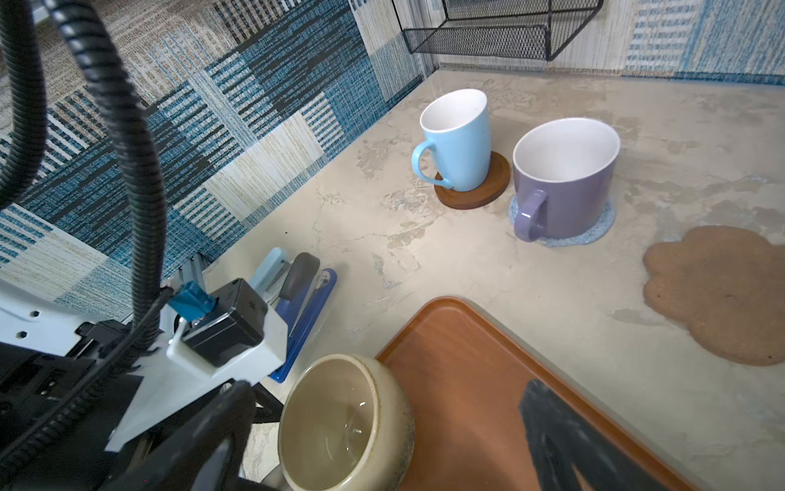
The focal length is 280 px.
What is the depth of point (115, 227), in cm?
52.3
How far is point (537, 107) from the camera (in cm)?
46.2
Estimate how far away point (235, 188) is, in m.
0.613
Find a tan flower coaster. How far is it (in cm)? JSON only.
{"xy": [715, 285], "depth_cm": 22.9}
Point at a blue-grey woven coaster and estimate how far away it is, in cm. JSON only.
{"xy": [601, 227], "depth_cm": 29.7}
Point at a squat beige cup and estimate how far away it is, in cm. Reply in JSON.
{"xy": [347, 422], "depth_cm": 28.1}
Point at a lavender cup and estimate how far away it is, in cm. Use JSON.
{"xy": [565, 154], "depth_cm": 30.0}
